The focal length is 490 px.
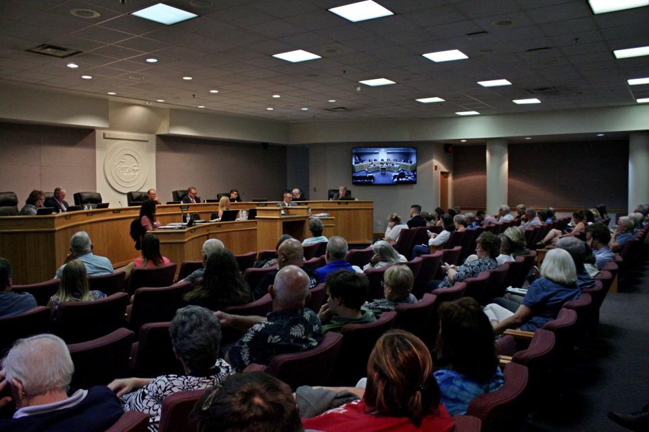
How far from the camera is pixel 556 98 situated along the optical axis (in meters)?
11.8

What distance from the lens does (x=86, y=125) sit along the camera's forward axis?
450 inches

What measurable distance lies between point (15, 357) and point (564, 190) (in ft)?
59.5

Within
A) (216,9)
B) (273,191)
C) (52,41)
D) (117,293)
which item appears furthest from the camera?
(273,191)

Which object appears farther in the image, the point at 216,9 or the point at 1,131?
the point at 1,131

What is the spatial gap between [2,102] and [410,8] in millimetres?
8552

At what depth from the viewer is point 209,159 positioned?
1540 centimetres

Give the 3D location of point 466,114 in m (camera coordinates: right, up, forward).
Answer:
(4.21, 3.03, 14.55)

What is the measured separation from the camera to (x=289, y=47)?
732 centimetres

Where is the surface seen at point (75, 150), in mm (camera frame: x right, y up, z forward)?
(-6035, 1597, 11852)

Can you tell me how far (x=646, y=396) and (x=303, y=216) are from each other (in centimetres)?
719

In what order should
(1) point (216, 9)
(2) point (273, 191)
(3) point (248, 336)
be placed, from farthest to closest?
1. (2) point (273, 191)
2. (1) point (216, 9)
3. (3) point (248, 336)

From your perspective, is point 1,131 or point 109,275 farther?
point 1,131

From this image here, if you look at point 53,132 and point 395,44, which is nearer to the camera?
point 395,44

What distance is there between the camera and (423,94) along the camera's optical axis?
1128 centimetres

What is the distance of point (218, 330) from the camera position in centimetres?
219

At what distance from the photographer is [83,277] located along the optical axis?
11.9ft

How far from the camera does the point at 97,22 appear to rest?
6.11 m

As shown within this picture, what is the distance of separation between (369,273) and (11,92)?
9149mm

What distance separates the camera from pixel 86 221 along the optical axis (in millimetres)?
8211

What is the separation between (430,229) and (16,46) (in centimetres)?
761

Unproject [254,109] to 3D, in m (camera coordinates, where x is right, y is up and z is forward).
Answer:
(-1.91, 2.92, 13.34)

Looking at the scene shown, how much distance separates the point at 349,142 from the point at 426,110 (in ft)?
11.6
